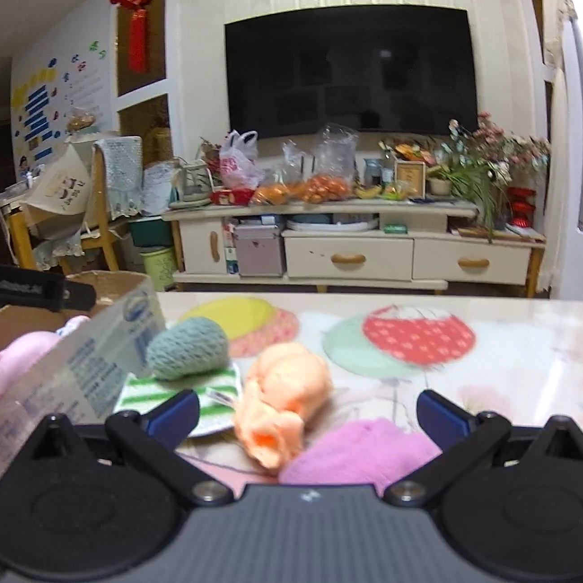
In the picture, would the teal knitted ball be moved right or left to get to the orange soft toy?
right
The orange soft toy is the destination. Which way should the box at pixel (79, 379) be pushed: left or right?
right
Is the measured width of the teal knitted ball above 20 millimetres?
yes
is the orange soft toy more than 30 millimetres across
yes
